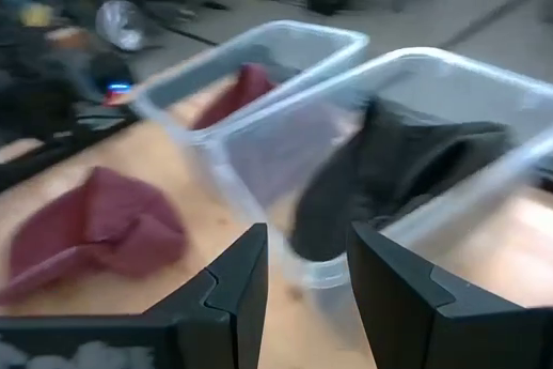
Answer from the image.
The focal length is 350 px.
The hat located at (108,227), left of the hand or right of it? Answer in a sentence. Aligning the TCP with the hat located at (108,227) requires a shift to the left.
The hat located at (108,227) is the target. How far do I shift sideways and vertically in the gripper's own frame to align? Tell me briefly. It's 0.228 m to the left and 0.150 m down.
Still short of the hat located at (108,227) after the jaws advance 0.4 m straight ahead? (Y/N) N
